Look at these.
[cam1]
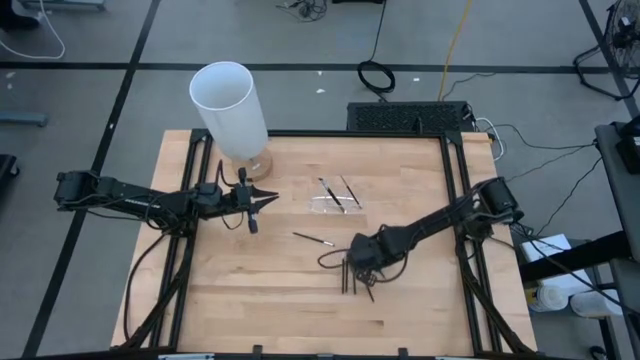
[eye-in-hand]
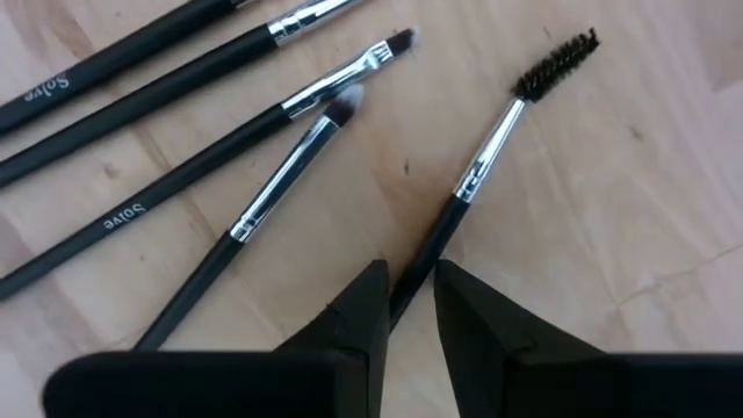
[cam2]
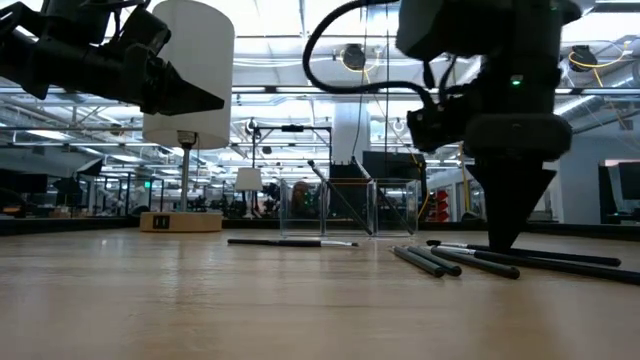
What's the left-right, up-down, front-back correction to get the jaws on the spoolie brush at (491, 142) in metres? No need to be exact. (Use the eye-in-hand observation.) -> 0.02 m to the right, 0.04 m up, 0.01 m forward
